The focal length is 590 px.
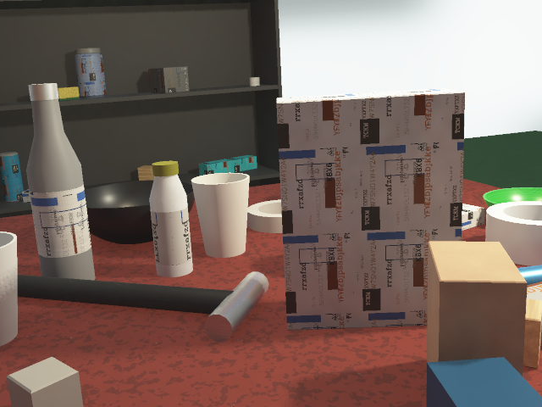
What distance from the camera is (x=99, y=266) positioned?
744mm

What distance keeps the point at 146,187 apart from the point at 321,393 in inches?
22.90

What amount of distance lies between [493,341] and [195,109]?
158.8cm

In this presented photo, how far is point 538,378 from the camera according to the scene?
449 millimetres

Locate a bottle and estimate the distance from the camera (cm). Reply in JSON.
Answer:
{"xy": [170, 221], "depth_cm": 67.8}

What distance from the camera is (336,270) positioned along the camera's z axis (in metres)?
0.529

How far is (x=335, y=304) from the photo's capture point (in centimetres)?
53.7

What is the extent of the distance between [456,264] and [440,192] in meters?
0.118

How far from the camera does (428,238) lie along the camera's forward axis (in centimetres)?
52.2

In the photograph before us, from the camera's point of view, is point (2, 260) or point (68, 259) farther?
point (68, 259)

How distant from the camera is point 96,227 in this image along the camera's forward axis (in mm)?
791

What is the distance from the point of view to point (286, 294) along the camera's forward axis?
0.535 m

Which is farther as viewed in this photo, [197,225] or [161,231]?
[197,225]

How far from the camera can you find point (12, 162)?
5.190ft

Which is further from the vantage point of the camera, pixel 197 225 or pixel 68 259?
pixel 197 225

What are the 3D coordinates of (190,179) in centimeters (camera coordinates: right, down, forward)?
(-24.7, -7.4, 180.1)

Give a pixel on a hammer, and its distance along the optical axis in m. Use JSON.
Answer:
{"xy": [157, 298], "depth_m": 0.587}

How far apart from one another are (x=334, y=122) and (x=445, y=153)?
96mm

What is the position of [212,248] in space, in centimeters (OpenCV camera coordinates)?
(-7.4, 5.7, 75.5)
